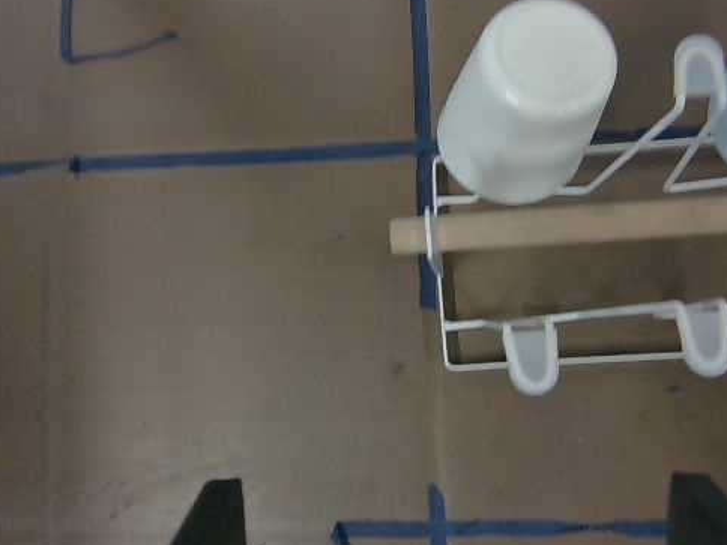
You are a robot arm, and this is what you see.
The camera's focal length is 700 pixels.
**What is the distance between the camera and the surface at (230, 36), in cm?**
46.2

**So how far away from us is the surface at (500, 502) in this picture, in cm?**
42.3

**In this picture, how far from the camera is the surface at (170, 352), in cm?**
45.9

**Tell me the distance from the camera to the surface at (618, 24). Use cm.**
42.3

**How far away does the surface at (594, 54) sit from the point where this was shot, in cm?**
27.5

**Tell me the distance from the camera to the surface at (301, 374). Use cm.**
44.5

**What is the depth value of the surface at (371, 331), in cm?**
43.9

